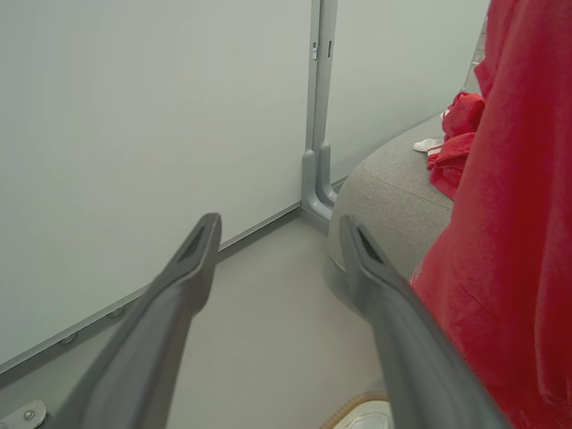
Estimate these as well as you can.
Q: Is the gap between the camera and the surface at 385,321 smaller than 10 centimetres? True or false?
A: True
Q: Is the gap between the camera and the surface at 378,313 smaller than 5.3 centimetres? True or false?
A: False
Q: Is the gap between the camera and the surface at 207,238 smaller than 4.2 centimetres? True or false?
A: False
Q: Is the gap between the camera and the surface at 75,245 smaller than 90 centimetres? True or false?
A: True
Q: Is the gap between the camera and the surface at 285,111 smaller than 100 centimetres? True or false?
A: True
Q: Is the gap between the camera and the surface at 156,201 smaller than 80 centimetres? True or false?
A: True
